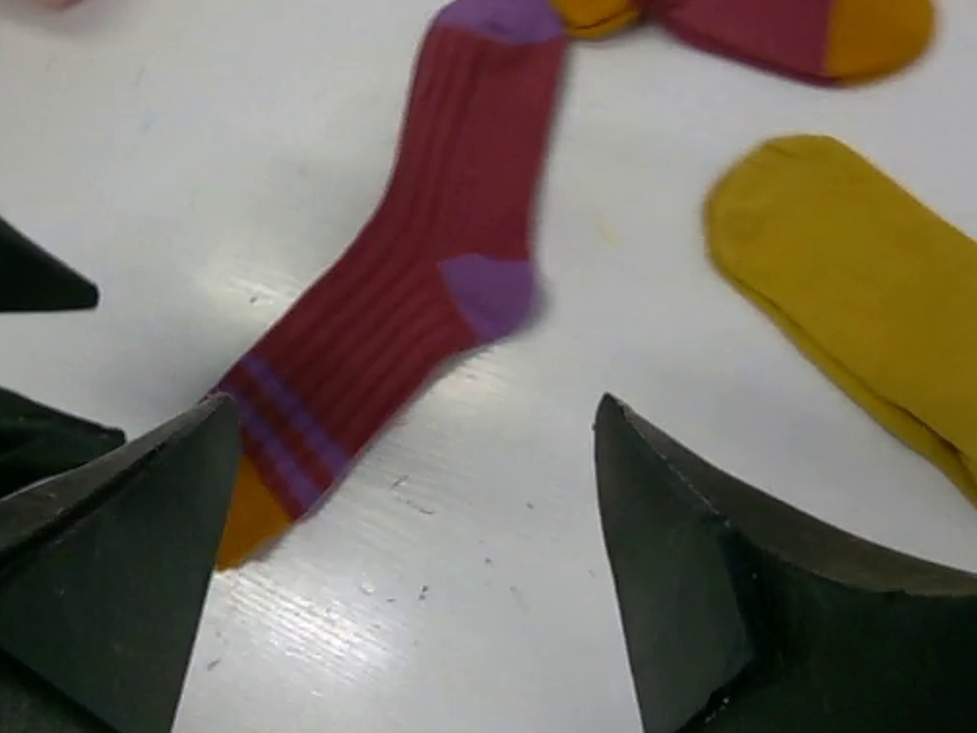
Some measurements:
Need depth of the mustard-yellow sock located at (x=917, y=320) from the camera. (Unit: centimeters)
32.8
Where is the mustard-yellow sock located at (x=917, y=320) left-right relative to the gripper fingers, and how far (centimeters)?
right: 21.2
